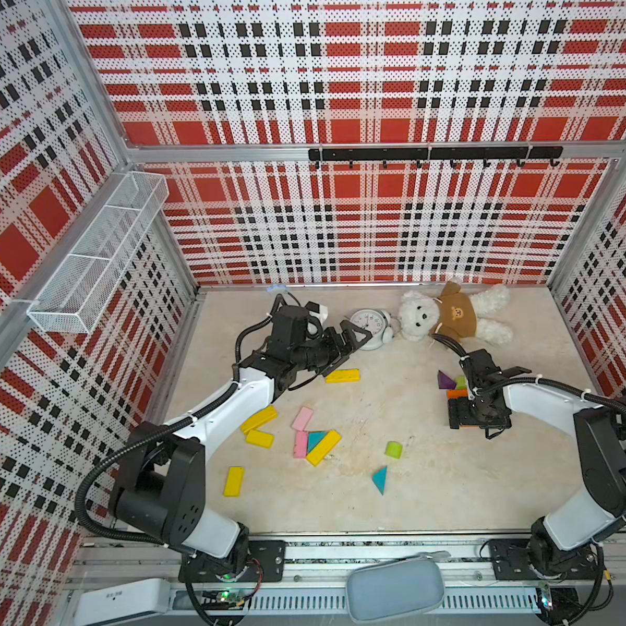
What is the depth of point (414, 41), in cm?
75.6
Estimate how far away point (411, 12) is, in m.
0.722
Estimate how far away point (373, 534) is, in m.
0.794
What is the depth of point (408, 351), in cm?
108.3
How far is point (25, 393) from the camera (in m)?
0.649
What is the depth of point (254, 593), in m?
0.715
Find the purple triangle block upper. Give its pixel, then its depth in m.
(444, 383), 0.982 m
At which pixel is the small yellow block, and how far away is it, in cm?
(259, 439), 90.7 cm
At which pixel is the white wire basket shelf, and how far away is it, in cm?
(72, 299), 69.5 cm
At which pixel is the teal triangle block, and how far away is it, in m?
(380, 477), 0.848 m
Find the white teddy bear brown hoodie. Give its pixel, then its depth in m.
(457, 313), 1.063 m
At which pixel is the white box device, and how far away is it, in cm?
(112, 602), 65.1 cm
